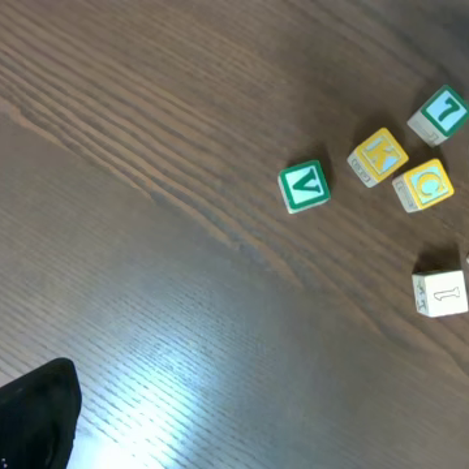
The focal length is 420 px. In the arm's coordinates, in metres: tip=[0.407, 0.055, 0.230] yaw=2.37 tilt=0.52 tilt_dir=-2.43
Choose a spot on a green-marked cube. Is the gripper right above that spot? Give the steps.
Green-marked cube: pixel (304, 186)
Going straight down, the gripper lands at: (261, 296)
Error right in the image ≈ 0.029 m
Error up in the image ≈ 0.081 m
Image right, in the arm's axes = (cos(yaw), sin(yaw)) = (cos(2.37), sin(2.37)) = (-0.717, 0.697)
Image up, in the arm's axes = (-sin(yaw), cos(yaw)) = (-0.697, -0.717)
Move = error right × image right + error up × image up = 0.029 × (-0.717, 0.697) + 0.081 × (-0.697, -0.717) = (-0.077, -0.038) m
Goal = tip + move = (0.407, 0.055) + (-0.077, -0.038) = (0.330, 0.017) m
Length of the move = √((-0.077)² + (-0.038)²) = 0.086 m
Lined up (within 0.02 m)? 0.086 ≥ 0.02, so no
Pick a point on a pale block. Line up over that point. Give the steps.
Pale block: pixel (439, 285)
Going straight down, the gripper lands at: (261, 296)
Error right in the image ≈ 0.127 m
Error up in the image ≈ 0.011 m
Image right, in the arm's axes = (cos(yaw), sin(yaw)) = (cos(2.37), sin(2.37)) = (-0.717, 0.697)
Image up, in the arm's axes = (-sin(yaw), cos(yaw)) = (-0.697, -0.717)
Move = error right × image right + error up × image up = 0.127 × (-0.717, 0.697) + 0.011 × (-0.697, -0.717) = (-0.099, 0.081) m
Goal = tip + move = (0.407, 0.055) + (-0.099, 0.081) = (0.308, 0.136) m
Length of the move = √((-0.099)² + 0.081²) = 0.128 m
Already lined up (within 0.02 m)? 0.128 ≥ 0.02, so no
